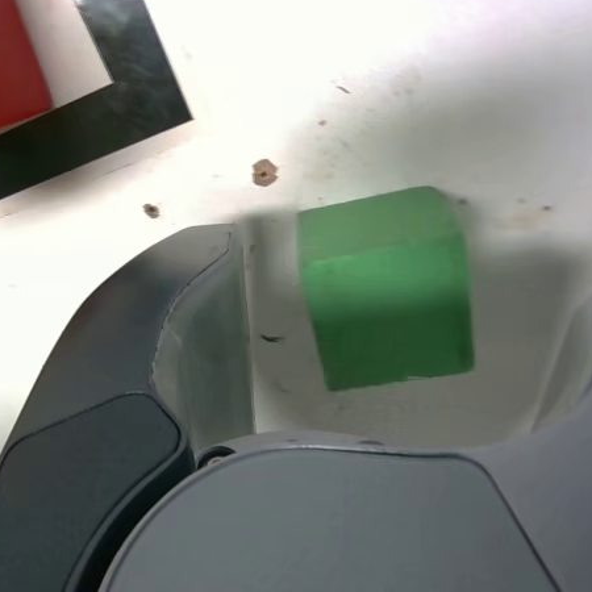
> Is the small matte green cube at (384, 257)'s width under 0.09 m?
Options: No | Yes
Yes
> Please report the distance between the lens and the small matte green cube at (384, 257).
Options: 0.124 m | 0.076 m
0.124 m
